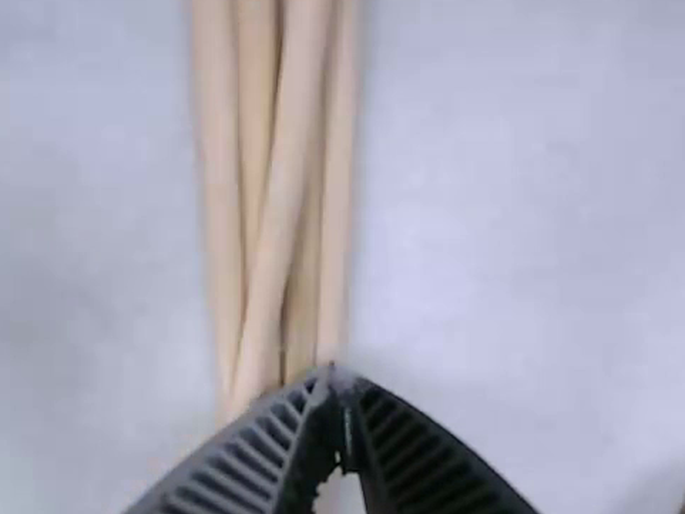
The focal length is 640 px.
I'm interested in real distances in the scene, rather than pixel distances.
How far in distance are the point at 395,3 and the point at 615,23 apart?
39 millimetres

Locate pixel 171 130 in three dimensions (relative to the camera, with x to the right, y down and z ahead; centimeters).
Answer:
(-2.8, -2.0, 10.7)

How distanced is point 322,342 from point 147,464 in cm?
4.6

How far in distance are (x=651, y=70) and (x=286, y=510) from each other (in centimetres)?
9.7

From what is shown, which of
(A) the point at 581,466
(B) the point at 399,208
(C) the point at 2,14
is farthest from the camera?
(A) the point at 581,466

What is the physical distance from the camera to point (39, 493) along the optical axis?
0.442ft

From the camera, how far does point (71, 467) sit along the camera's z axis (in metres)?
0.133

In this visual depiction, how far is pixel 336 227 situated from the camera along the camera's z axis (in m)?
0.115

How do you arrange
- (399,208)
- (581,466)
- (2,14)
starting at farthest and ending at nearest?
(581,466), (399,208), (2,14)

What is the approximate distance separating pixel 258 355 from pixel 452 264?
41mm

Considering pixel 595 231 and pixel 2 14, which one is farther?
pixel 595 231

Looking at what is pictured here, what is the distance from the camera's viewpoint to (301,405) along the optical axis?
0.380ft

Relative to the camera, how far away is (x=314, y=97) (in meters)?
0.104

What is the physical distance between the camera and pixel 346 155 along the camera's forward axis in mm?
111

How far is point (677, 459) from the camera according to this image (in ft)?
0.516

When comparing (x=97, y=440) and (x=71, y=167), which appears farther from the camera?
(x=97, y=440)

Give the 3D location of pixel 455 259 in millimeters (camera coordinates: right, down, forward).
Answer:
(22, 1, 124)

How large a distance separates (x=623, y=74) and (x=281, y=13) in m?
0.060

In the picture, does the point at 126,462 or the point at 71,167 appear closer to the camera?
the point at 71,167

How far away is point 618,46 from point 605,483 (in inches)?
4.16

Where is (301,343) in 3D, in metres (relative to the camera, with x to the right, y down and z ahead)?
(-0.008, 0.017, 0.127)

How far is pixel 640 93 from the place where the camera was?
4.52 inches

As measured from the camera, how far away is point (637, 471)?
157 mm
